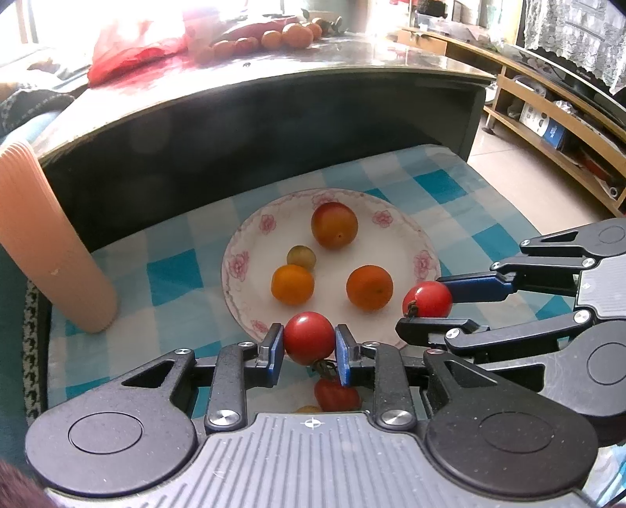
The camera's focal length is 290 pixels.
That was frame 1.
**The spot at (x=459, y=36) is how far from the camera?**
approx. 1.018 m

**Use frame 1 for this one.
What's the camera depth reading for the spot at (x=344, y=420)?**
approx. 0.056 m

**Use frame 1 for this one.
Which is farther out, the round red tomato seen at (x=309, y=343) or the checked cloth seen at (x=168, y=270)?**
the checked cloth

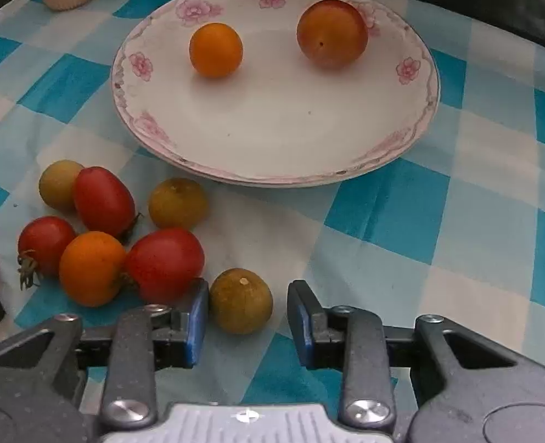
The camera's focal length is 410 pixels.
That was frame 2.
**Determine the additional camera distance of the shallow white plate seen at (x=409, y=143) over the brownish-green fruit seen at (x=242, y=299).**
approx. 0.031 m

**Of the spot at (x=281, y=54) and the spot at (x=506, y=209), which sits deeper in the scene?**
the spot at (x=281, y=54)

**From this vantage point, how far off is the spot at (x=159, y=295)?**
approx. 0.157 m

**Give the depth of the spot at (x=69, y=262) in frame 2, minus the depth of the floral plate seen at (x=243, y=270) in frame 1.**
-0.093 m

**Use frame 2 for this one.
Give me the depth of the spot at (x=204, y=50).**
approx. 0.215 m

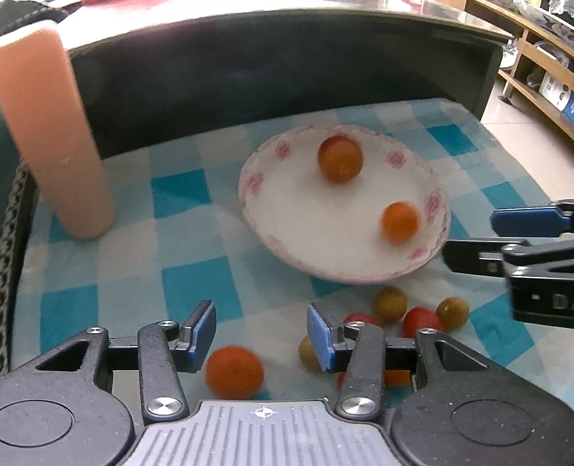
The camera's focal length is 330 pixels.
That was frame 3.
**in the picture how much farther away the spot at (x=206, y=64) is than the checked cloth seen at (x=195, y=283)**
approx. 0.042 m

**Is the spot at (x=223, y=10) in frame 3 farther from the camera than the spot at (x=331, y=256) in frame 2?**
yes

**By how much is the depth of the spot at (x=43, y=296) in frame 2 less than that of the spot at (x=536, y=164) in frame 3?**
0.694 m

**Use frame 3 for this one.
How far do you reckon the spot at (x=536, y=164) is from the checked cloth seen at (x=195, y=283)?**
approx. 1.145 m

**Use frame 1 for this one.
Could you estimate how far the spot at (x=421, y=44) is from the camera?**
approx. 1.223 m

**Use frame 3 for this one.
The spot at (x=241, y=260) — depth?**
approx. 0.259 m

